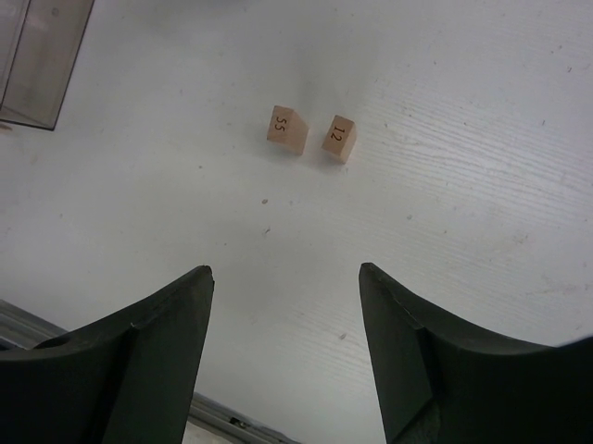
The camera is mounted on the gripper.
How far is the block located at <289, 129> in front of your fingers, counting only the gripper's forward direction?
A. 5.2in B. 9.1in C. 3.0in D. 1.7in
A. 5.2in
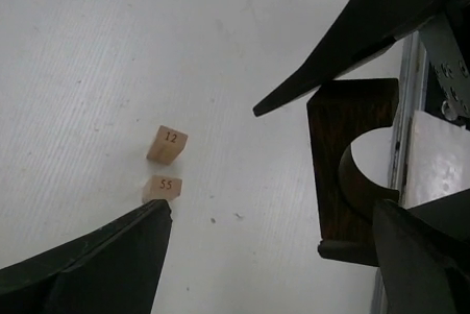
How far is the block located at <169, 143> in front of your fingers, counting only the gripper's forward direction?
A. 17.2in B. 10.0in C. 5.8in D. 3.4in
C. 5.8in
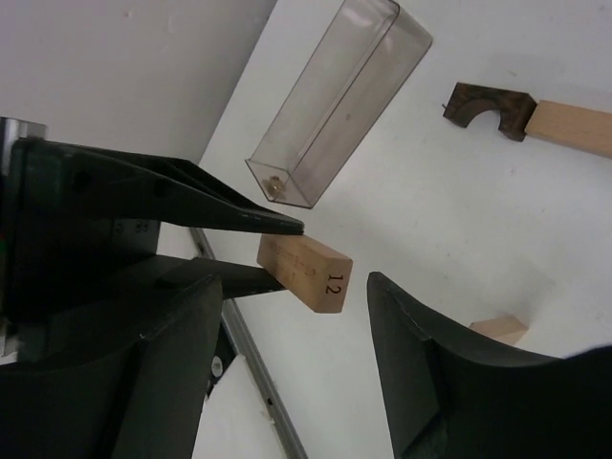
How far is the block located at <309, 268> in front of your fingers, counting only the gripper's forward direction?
0.6in
